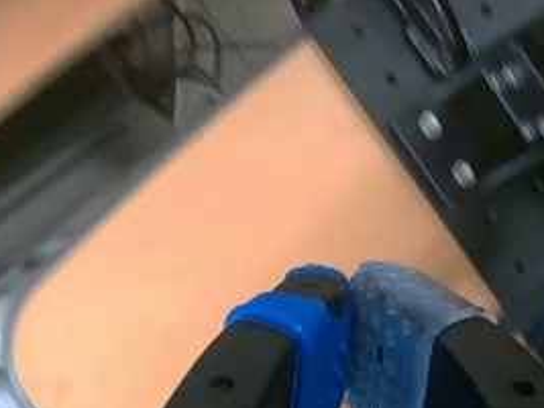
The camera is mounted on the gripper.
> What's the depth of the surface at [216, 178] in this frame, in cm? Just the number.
42.4
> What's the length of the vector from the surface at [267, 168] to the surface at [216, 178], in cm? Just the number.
2.7
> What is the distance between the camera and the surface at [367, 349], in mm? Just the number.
126
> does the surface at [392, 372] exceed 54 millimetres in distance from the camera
Yep.
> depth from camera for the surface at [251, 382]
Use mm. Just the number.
93
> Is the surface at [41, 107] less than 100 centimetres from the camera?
Yep.
